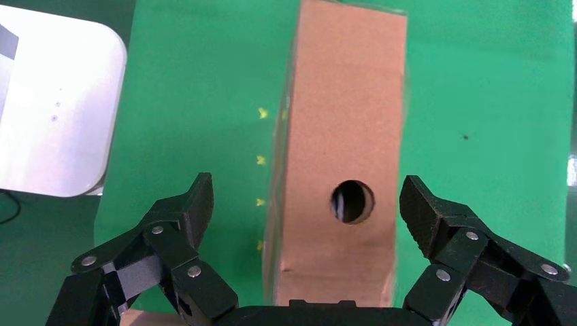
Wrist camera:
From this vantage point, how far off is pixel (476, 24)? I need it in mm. Around 367 millimetres.
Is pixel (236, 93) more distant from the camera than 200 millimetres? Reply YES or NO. YES
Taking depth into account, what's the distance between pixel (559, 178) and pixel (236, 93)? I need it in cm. Close to 40.4 centimetres.
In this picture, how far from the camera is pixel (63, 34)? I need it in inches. Its depth is about 14.4 inches.
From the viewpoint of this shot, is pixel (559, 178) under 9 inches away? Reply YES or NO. NO
